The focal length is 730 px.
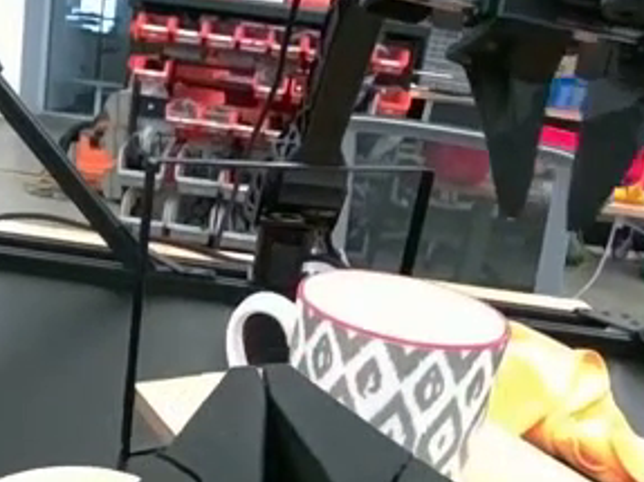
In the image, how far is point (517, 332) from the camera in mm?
601

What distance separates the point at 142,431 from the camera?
0.442 meters

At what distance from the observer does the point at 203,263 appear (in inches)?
30.24

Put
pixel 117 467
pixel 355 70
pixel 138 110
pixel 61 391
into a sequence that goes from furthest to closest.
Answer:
pixel 138 110
pixel 355 70
pixel 61 391
pixel 117 467

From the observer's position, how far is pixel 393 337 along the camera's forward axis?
26.5cm

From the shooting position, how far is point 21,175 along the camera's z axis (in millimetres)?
3295

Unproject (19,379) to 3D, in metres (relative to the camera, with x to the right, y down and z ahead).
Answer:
(-0.213, 0.098, 0.482)

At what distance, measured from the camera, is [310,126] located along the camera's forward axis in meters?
0.652

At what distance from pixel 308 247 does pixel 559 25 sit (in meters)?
0.444

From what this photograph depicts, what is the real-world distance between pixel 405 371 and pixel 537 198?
1.173 m

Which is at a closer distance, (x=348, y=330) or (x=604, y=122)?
(x=348, y=330)

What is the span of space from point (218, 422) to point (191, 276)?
2.128ft

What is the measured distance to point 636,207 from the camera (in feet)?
7.857

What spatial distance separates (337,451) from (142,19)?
7.689ft

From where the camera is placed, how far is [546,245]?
1.356 m

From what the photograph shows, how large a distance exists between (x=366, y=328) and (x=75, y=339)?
372 millimetres

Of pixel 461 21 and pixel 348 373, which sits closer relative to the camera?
pixel 348 373

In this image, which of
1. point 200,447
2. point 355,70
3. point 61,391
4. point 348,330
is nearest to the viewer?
point 200,447

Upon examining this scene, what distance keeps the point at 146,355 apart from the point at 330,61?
0.286m

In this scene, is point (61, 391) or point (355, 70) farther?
point (355, 70)

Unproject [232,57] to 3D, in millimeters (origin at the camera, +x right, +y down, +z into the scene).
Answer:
(-277, -556, 2210)

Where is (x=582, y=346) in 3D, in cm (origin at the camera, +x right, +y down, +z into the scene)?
(24.9, 10.4, 76.4)

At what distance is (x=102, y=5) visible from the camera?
14.276ft
